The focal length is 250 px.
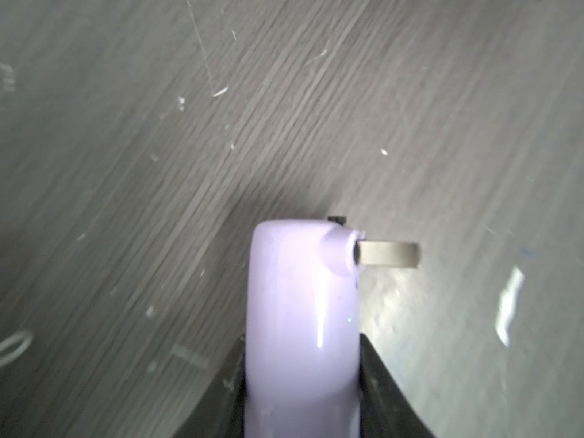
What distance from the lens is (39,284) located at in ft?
0.34

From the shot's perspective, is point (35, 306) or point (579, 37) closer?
point (35, 306)

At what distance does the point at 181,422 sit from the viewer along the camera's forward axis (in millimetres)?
106

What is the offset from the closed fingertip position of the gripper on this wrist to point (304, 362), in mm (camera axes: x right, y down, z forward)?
(1, -11, -30)

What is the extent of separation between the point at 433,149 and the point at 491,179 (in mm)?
33

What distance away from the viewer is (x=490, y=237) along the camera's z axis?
11.9 centimetres

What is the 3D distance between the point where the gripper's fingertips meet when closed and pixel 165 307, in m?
0.06

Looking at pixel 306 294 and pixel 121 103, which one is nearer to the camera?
pixel 306 294

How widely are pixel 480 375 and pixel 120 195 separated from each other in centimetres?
18.3

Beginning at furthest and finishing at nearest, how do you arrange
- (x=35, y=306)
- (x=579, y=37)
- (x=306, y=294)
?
(x=579, y=37) > (x=35, y=306) > (x=306, y=294)

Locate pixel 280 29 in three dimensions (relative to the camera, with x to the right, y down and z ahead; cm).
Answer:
(-0.6, -8.5, 11.4)

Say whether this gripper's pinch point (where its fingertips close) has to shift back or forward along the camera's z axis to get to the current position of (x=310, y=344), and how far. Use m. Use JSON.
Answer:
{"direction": "back", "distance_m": 0.030}

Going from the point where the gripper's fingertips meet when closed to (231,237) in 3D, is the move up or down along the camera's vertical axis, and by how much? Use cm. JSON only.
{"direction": "up", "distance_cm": 4.0}

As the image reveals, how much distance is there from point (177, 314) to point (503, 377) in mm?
155

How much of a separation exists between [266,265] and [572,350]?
16.4 centimetres

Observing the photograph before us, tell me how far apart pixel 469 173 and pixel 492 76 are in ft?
0.17

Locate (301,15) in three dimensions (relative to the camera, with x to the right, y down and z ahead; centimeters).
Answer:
(0.5, -9.2, 11.5)

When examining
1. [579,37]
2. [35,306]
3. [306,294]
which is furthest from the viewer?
[579,37]

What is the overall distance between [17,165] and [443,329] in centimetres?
20.1

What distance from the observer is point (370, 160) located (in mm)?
116

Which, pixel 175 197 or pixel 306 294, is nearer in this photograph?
pixel 306 294

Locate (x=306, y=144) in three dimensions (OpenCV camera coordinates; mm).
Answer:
(7, -33, 114)

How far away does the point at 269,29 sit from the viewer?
0.11m

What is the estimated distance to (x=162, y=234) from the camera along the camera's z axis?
108 mm

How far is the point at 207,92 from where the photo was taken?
0.366 ft

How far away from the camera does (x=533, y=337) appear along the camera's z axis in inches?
4.71

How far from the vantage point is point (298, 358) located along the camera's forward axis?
0.219ft
